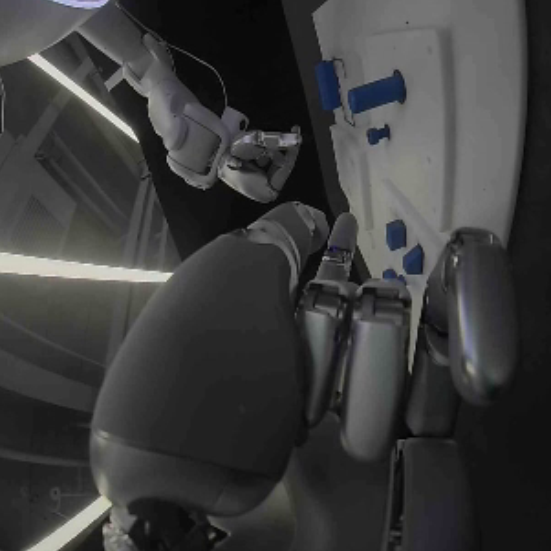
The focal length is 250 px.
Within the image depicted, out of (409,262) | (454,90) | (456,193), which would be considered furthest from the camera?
(409,262)

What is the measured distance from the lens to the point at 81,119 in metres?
2.48

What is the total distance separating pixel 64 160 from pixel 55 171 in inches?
8.24

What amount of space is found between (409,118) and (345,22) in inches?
5.60

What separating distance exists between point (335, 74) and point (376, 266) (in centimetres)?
23.3

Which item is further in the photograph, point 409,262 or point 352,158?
point 352,158

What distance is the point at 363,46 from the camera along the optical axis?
0.621 feet

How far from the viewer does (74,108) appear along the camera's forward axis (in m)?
2.32

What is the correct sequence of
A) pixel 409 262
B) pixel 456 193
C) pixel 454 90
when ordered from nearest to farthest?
pixel 454 90, pixel 456 193, pixel 409 262

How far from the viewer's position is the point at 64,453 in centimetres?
181.8

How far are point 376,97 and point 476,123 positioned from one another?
7.2 centimetres

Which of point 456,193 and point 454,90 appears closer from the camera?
point 454,90

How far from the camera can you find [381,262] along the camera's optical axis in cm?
33.7

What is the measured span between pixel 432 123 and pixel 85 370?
3.46 m

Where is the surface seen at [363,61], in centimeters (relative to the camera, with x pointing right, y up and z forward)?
(8.9, 16.8, 20.2)

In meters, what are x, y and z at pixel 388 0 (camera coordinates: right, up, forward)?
(0.082, 0.151, 0.120)

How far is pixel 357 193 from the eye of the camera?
33.2 centimetres

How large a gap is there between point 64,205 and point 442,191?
11.672 ft

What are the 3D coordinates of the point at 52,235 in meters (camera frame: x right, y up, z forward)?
(-2.575, 0.337, 2.158)

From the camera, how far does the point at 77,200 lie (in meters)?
2.58

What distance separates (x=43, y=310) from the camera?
1.93m

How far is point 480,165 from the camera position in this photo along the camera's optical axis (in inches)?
3.94
